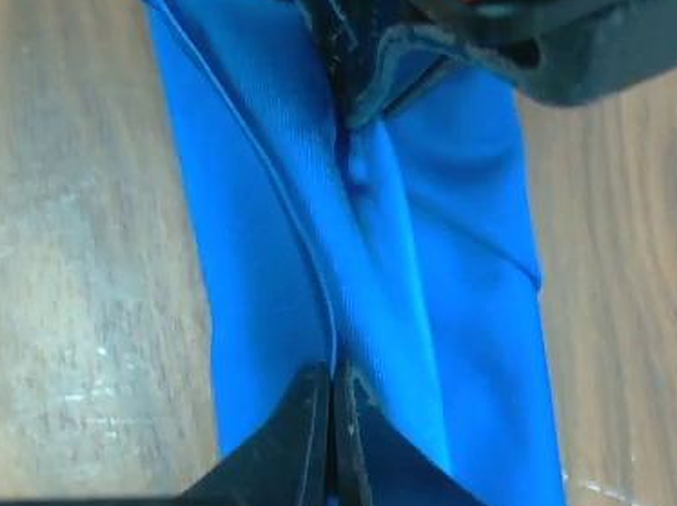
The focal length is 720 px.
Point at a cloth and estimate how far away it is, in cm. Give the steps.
Pixel: (376, 245)
Edge pixels: (202, 263), (525, 187)
Size in the image = √((525 - 202)² + (263 - 187)²) = 332 px
Physical size ≈ 8.5 cm
Distance from the camera = focal length · physical size / size in the image = 720 · 8.5 / 332 = 18.4 cm
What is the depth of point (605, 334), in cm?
19.6
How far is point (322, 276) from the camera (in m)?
0.16
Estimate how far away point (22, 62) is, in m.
0.17
